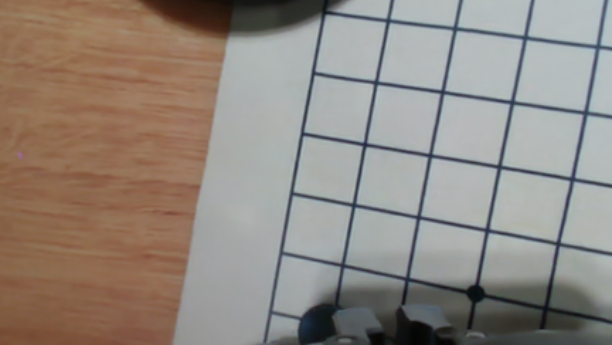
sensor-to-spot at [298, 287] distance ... 9.4 inches.
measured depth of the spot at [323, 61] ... 9.4 inches.
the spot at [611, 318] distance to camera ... 8.8 inches.
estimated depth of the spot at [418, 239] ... 9.2 inches.
